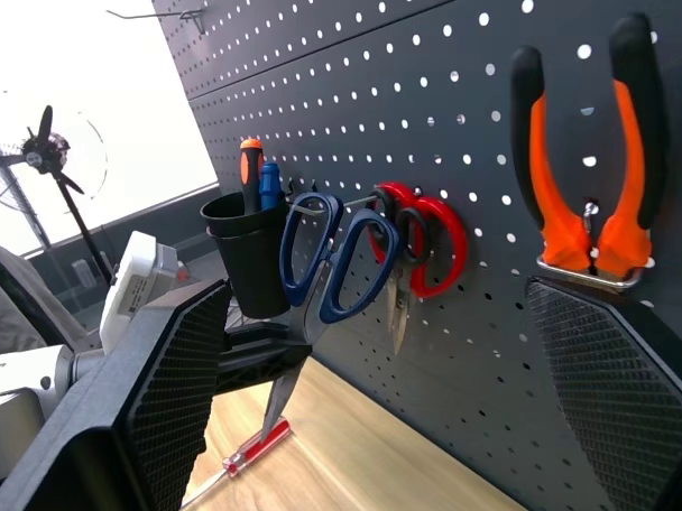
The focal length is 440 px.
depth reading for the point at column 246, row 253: 407 millimeters
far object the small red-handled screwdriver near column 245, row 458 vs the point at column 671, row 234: the small red-handled screwdriver near column 245, row 458
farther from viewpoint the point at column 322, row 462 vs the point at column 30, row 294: the point at column 30, row 294
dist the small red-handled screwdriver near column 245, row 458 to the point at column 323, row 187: 317 millimeters
